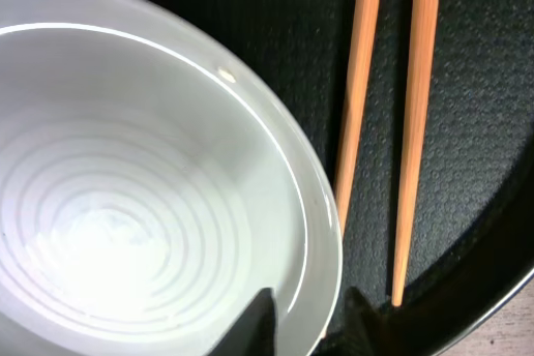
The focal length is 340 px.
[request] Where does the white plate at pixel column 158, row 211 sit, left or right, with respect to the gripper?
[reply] I'm going with left.
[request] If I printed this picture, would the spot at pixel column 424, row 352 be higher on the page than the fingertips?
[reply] No.
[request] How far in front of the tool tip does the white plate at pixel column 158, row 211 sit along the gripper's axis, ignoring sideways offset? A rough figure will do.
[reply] That'd be 5 centimeters.
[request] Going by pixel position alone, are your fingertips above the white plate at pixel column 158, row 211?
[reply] No.
